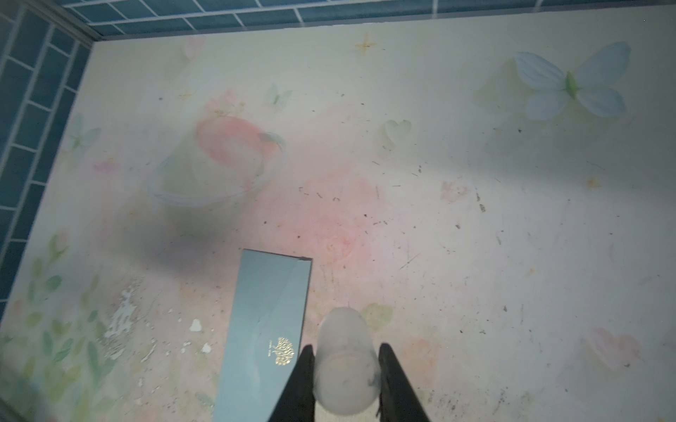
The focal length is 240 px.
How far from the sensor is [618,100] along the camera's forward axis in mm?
250

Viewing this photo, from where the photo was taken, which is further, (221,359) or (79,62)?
(79,62)

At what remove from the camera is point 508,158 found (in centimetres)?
27.0

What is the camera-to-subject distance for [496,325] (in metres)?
0.248

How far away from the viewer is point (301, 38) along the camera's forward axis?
1.248 feet

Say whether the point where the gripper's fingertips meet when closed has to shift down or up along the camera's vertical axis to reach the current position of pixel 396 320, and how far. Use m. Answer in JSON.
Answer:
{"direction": "down", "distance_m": 0.057}

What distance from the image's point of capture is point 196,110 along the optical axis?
1.378 feet

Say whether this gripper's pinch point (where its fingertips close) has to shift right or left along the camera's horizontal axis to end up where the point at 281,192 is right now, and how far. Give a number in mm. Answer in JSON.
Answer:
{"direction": "left", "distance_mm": 89}

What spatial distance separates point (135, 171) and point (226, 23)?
0.312 metres

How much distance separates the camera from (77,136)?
19.96 inches

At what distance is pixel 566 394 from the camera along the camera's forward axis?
0.224 m

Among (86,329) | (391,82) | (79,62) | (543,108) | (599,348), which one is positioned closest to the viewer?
(599,348)

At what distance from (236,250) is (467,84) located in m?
0.376

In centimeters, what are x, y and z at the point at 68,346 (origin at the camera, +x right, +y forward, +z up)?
(-48.5, 41.7, -20.6)

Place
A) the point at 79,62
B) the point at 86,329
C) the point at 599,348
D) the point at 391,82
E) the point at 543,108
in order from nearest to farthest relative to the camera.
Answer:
the point at 599,348
the point at 543,108
the point at 391,82
the point at 86,329
the point at 79,62

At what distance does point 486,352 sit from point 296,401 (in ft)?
0.834

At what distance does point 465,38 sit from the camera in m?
0.306

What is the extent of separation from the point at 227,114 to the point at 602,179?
50.2cm

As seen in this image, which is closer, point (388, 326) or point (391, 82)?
point (388, 326)

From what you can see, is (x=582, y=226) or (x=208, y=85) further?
(x=208, y=85)

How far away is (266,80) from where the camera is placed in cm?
38.7

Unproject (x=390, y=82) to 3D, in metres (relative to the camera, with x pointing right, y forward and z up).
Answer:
(0.064, 0.325, 0.178)

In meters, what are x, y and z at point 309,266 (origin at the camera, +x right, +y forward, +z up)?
(-0.045, 0.311, -0.056)

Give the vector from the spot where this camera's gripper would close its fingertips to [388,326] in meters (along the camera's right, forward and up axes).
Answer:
(0.053, 0.182, -0.064)

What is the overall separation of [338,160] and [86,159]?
54.3 cm

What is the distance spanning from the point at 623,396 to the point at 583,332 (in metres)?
0.055

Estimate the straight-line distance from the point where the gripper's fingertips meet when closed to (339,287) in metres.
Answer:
0.207
